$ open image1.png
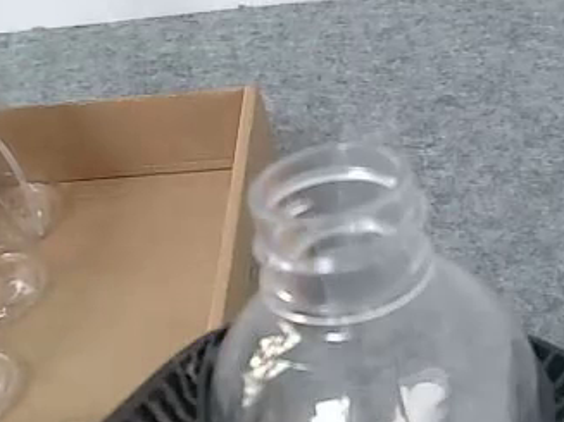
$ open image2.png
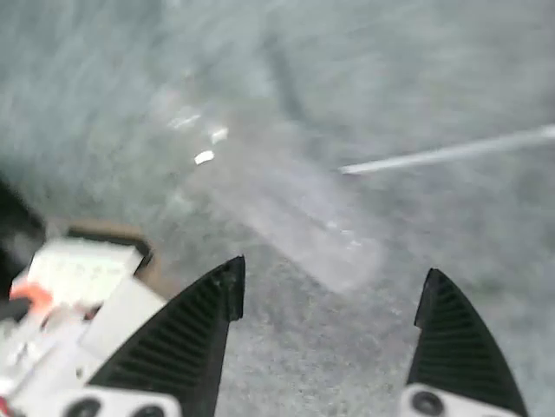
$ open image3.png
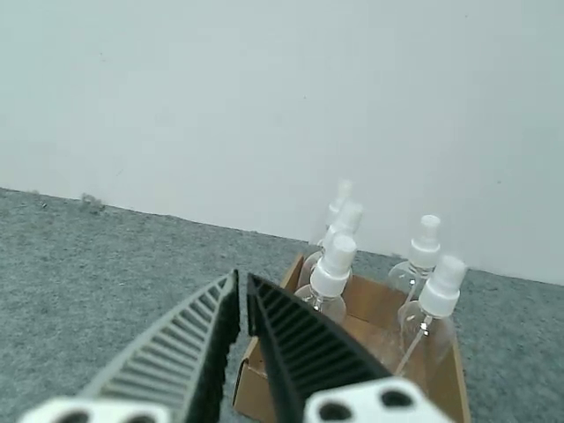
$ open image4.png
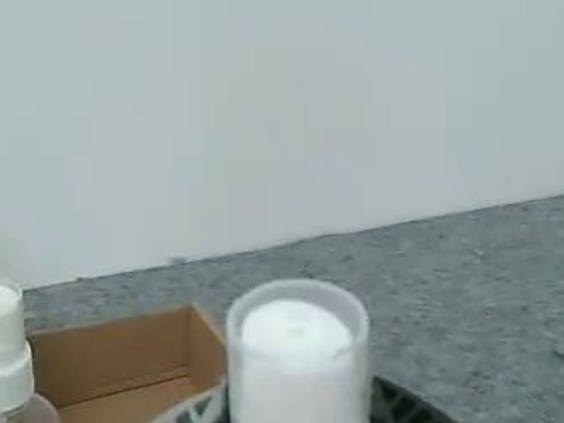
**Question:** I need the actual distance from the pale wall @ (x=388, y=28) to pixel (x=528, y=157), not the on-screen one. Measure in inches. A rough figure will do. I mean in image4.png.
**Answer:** ~9 inches

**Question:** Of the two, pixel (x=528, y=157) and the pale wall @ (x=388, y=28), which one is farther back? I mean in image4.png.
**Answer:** pixel (x=528, y=157)

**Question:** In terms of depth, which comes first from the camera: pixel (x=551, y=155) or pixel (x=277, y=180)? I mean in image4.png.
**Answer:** pixel (x=277, y=180)

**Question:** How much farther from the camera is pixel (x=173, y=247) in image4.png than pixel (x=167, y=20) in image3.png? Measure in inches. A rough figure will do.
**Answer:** 7 inches

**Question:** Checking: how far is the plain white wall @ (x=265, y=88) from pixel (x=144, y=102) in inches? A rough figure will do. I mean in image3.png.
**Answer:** ~6 inches

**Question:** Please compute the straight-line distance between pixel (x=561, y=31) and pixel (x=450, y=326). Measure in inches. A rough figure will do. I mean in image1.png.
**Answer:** ~14 inches

